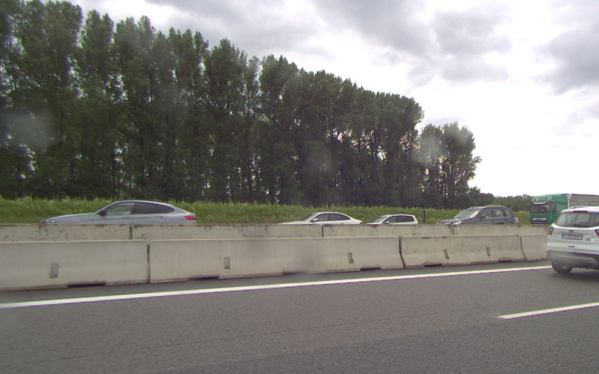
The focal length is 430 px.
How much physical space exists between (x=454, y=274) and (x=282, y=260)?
12.8 ft

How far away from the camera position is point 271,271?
957cm

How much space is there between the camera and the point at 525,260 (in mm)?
8454

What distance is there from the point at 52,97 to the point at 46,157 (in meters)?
11.1

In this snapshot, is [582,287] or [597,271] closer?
[582,287]

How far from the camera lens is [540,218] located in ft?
27.2

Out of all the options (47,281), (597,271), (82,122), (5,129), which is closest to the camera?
(47,281)

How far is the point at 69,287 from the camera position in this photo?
7.98 metres

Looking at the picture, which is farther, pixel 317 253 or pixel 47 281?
pixel 317 253

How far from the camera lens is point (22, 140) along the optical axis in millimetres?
76363

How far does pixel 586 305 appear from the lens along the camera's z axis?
6.43 metres

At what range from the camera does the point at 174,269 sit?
29.0ft

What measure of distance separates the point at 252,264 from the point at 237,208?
40.7 m

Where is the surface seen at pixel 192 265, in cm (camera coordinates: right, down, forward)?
(-214, 153, 903)

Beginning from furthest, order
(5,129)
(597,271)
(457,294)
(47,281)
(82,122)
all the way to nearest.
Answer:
(82,122), (5,129), (597,271), (47,281), (457,294)

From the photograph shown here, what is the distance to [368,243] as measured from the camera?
10786mm

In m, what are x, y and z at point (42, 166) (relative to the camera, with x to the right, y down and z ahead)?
(-41.79, -3.20, 76.85)

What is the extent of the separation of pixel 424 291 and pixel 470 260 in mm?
4293

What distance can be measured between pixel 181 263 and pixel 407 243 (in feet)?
18.6

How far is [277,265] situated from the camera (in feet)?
31.7

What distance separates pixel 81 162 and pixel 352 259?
82.8 metres

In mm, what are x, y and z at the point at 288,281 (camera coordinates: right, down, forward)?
(-201, 1762, 8439)

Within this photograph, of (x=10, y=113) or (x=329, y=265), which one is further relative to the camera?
(x=10, y=113)
